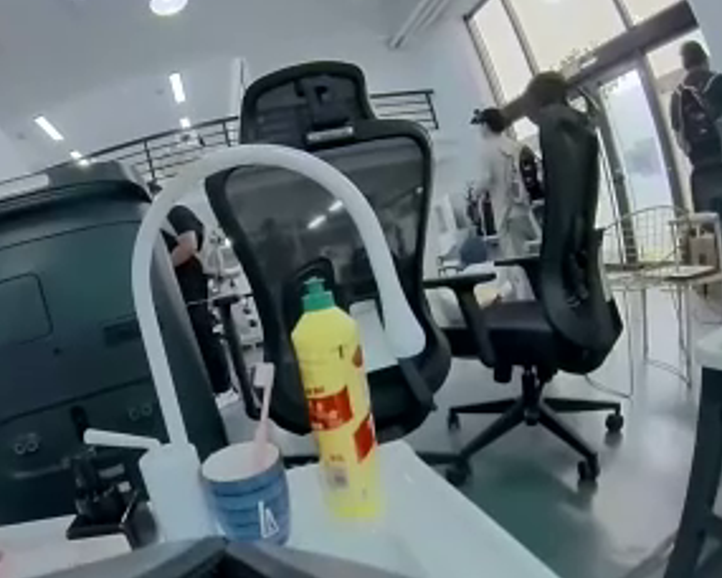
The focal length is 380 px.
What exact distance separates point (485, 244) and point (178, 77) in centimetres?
453.0

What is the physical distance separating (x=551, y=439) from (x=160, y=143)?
18.448 feet

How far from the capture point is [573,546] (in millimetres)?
830

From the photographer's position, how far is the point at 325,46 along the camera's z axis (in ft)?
18.083

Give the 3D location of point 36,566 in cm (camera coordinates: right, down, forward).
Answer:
(-30.1, 27.0, 21.9)

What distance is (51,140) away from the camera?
4.117m

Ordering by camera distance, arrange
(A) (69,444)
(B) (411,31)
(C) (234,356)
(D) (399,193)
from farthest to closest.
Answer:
(B) (411,31) → (C) (234,356) → (D) (399,193) → (A) (69,444)

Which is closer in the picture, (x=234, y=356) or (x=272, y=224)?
(x=272, y=224)

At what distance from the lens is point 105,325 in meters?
0.578

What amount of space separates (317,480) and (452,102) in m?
6.356

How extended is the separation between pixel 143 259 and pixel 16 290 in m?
0.469

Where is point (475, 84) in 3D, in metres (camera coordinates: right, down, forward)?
(1.736, -2.917, 5.548)

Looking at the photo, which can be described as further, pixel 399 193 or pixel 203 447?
pixel 399 193

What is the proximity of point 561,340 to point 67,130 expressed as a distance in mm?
5992

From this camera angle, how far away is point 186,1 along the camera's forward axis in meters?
3.957

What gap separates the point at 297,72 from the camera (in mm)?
746

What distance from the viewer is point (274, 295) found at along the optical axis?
0.819m

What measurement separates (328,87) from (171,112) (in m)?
5.349

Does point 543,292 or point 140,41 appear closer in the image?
point 543,292

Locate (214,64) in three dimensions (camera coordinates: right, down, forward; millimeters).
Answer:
(-1865, -3278, 4926)

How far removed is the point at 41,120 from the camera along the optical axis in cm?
394.5

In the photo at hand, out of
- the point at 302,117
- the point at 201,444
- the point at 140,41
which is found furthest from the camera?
the point at 140,41

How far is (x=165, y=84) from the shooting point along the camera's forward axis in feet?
15.471
